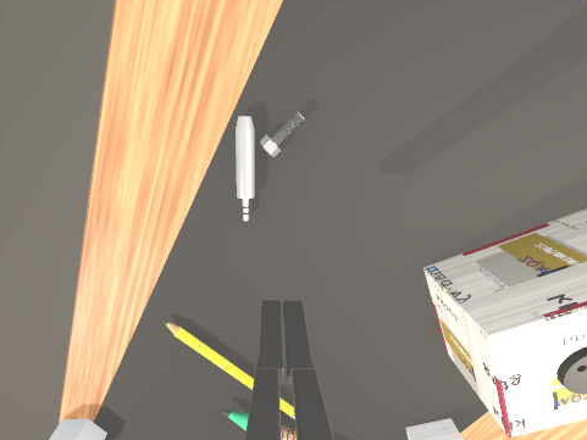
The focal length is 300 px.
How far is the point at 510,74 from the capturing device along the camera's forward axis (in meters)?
0.161

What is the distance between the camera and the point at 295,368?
0.092 meters

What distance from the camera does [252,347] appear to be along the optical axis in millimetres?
206

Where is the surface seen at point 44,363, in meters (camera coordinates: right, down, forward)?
(-0.989, 0.570, 1.037)

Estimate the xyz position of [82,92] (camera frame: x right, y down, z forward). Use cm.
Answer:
(-55.4, -32.9, 75.9)

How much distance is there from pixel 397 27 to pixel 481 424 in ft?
0.991

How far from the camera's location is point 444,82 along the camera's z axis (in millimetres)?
159

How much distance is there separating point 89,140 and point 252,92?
33.85 inches

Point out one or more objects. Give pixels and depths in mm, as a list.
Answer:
- box (553,311): 135 mm
- bolt (280,135): 154 mm
- plug (245,161): 153 mm
- pencil (221,361): 200 mm

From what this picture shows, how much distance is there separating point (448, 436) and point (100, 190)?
1.007 ft

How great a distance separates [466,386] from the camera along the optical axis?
0.233 m

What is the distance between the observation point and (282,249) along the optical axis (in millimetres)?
182

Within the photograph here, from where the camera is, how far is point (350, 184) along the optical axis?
0.172 metres

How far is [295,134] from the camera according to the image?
0.161 m
